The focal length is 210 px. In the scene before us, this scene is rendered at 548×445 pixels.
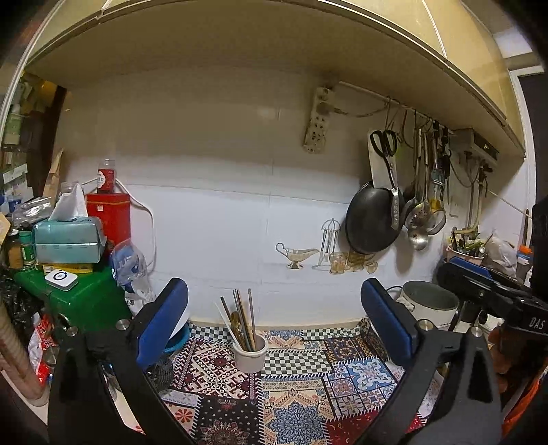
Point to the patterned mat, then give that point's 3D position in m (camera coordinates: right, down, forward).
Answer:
(301, 393), at (0.069, 0.443, 0.399)

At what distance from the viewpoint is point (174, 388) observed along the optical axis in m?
0.350

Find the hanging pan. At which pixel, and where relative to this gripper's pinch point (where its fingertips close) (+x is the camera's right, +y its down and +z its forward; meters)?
(373, 222), offset (0.285, -0.029, 0.429)

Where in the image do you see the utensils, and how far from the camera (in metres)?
(241, 318), 0.529 metres

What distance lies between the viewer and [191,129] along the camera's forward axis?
0.521 meters

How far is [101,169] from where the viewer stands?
1.424 feet

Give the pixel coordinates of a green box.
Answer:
(85,301)

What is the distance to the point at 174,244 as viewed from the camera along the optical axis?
57.2cm

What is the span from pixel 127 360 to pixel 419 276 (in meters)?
0.973

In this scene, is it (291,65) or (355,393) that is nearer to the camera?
(355,393)

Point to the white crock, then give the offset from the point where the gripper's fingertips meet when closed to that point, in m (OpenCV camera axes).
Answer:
(250, 356), offset (-0.060, 0.300, 0.310)

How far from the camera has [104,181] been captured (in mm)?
444

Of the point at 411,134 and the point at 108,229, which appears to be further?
the point at 411,134

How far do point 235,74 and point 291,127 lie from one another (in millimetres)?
239

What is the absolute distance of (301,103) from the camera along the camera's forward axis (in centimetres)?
54.6

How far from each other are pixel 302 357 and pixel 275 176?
1.804 feet

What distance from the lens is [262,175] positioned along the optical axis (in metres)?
0.572

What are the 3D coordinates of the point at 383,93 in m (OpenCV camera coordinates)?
(0.335, -0.391, 0.497)

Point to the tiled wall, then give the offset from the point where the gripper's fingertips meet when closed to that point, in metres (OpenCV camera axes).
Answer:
(222,222), offset (-0.145, -0.029, 0.450)

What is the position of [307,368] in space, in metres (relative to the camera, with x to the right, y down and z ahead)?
(0.095, 0.431, 0.497)

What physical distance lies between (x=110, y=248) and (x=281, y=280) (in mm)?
520

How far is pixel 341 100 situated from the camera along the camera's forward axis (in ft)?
1.793

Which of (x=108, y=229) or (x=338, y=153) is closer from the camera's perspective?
(x=108, y=229)
